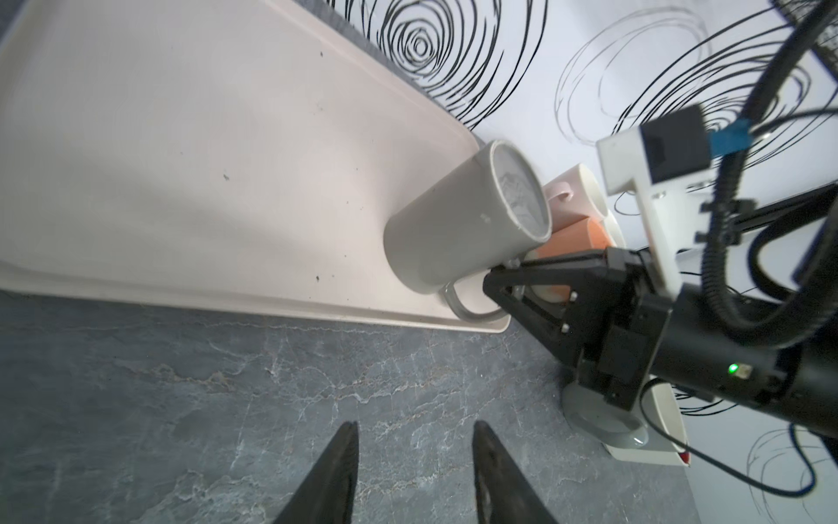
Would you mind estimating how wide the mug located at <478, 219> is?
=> around 7.2 cm
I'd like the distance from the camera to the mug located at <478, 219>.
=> around 19.6 cm
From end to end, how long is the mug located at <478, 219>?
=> around 13.3 cm
